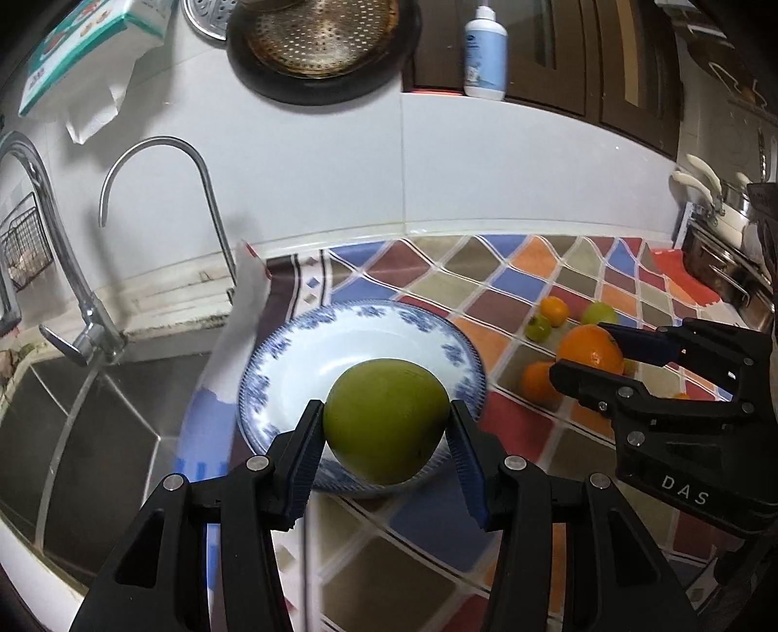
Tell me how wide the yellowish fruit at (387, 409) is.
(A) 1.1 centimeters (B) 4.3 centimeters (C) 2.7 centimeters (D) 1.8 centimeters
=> (B) 4.3 centimeters
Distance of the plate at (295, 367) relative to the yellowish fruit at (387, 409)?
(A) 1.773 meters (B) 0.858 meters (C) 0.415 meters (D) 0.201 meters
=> (D) 0.201 meters
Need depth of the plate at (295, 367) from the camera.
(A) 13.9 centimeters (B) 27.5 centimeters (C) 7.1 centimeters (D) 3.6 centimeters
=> (B) 27.5 centimeters
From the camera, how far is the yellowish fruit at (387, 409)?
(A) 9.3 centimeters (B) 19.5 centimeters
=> (A) 9.3 centimeters
